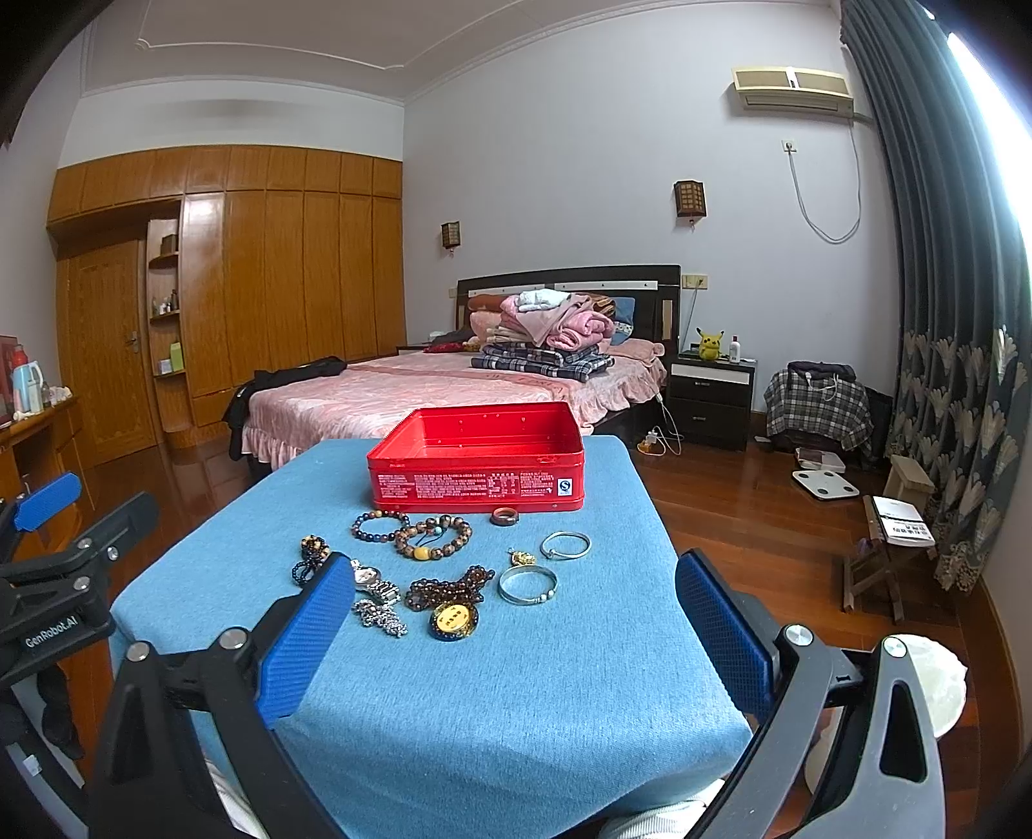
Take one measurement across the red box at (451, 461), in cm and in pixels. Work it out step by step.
Actual span ≈ 23.6 cm
Endpoints: (368, 465), (583, 455)
Span in pixels = √((583 - 368)² + (465 - 455)²) = 215 px
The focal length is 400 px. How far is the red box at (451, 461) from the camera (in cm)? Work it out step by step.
Distance = focal length · actual span / span in pixels = 400 · 23.6 / 215 = 43.9 cm
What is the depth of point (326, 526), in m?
0.407
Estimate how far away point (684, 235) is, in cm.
212.2
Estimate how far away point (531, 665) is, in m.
0.230
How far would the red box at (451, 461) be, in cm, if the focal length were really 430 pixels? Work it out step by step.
Distance = focal length · actual span / span in pixels = 430 · 23.6 / 215 = 47.2 cm
